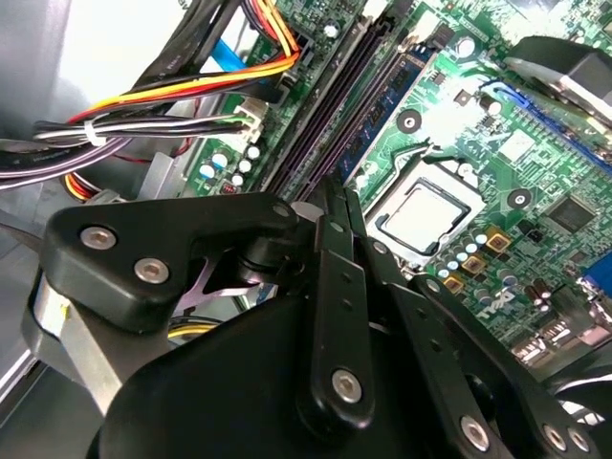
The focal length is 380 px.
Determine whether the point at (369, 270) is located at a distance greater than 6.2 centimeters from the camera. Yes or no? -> Yes.
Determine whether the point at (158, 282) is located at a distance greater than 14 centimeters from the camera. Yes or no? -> No.
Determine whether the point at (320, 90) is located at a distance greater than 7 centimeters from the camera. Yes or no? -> Yes.
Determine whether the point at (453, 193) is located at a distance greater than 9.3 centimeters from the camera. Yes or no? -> Yes.
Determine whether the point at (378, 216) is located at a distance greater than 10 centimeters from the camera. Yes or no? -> Yes.
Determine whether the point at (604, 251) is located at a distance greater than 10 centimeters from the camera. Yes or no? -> Yes.
